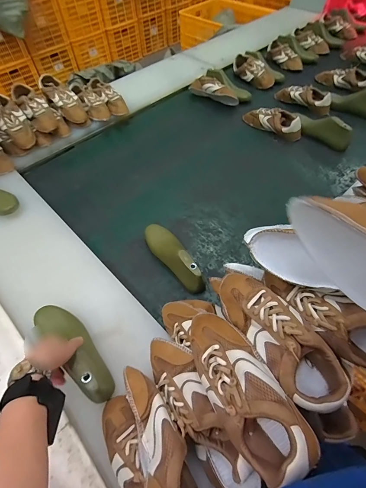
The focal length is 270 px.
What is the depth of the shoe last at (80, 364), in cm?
52.7
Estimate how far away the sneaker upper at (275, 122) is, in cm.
102.3
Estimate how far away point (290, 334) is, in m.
0.36
